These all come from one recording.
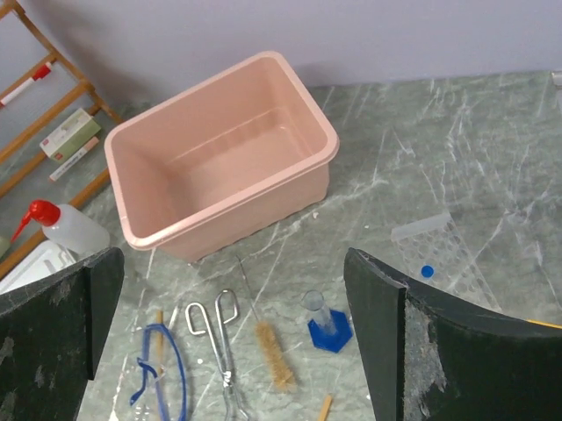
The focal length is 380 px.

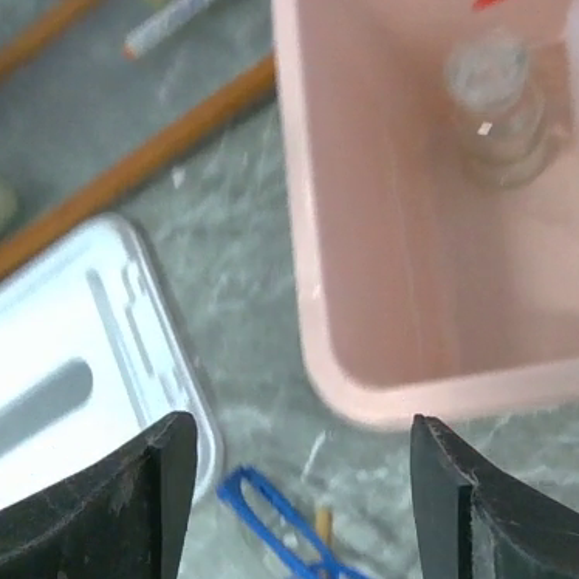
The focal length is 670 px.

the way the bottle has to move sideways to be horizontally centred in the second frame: left.
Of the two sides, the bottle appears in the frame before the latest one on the left.
